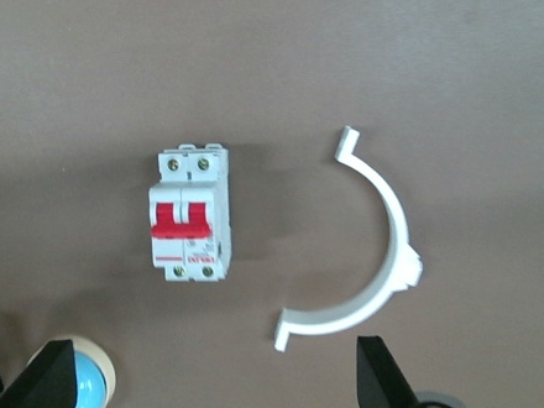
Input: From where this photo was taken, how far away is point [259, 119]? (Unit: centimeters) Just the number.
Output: 30.8
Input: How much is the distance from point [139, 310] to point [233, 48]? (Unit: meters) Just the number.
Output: 0.193
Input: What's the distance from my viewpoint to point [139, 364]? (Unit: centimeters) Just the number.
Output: 35.1
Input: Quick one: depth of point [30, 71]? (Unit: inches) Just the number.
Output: 12.1
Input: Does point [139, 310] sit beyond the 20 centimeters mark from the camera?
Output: Yes
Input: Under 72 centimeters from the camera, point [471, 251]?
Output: Yes
